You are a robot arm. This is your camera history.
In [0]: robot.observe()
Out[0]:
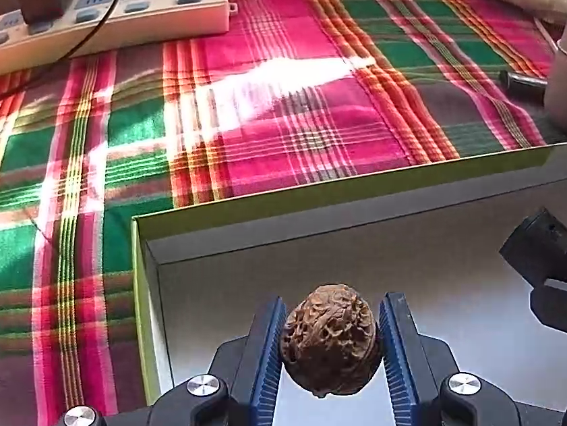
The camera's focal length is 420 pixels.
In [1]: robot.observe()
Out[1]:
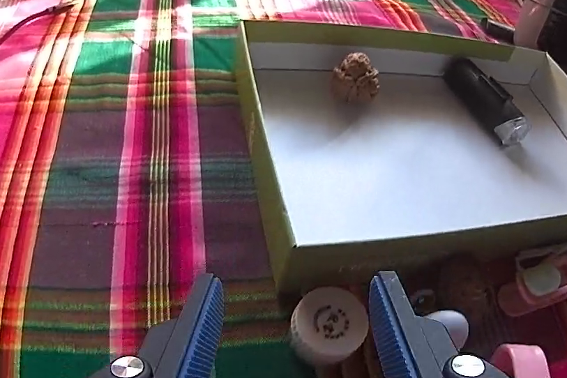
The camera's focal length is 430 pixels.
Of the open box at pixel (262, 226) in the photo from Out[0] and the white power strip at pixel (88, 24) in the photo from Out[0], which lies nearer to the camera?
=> open box
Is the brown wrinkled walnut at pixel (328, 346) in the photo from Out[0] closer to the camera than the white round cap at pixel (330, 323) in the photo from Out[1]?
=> yes
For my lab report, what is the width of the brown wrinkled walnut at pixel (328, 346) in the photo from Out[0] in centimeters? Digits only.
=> 2.8
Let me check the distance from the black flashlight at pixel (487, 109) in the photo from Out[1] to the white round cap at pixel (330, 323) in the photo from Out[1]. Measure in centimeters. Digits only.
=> 17.8
